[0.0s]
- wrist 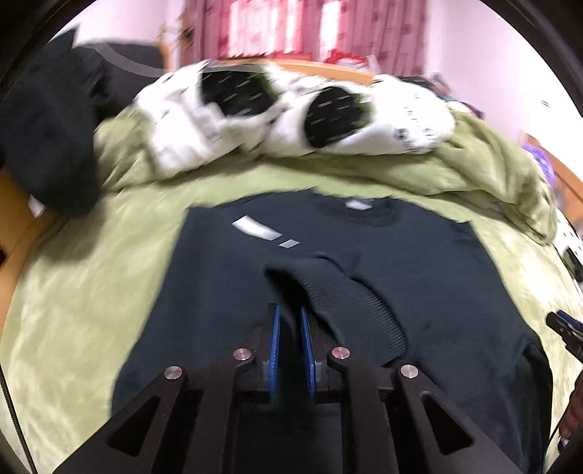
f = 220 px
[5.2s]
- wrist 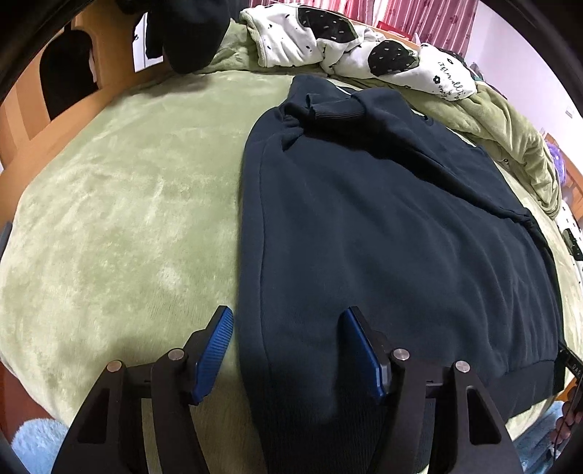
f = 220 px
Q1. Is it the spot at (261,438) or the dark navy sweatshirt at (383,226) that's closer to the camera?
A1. The spot at (261,438)

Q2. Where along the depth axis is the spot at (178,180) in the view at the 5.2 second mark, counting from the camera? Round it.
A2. 16 cm

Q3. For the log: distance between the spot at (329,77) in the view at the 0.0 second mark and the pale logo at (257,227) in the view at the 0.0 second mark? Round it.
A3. 67 cm

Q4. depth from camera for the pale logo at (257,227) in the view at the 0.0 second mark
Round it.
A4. 29 cm

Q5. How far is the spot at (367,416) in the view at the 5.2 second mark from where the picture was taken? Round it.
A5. 8 cm

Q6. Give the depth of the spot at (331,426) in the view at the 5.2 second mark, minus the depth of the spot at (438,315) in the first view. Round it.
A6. -13 cm

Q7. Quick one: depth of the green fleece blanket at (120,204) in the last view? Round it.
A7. 14 cm

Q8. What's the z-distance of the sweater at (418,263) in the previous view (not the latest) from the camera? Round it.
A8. 28 cm

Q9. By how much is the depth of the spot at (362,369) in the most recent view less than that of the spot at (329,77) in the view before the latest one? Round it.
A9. 51 cm

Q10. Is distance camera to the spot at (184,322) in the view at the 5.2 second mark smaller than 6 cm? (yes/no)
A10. No

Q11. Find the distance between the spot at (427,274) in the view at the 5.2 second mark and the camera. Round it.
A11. 13 cm

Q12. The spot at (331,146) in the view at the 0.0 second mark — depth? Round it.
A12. 40 cm

